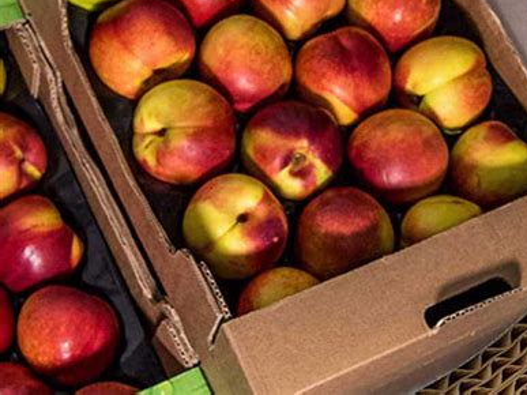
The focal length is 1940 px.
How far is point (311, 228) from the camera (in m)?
1.31
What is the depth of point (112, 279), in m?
1.33
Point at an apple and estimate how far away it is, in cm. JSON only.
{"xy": [236, 226], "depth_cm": 129.7}
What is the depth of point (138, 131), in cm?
133.7
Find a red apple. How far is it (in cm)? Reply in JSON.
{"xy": [140, 45], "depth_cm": 133.6}
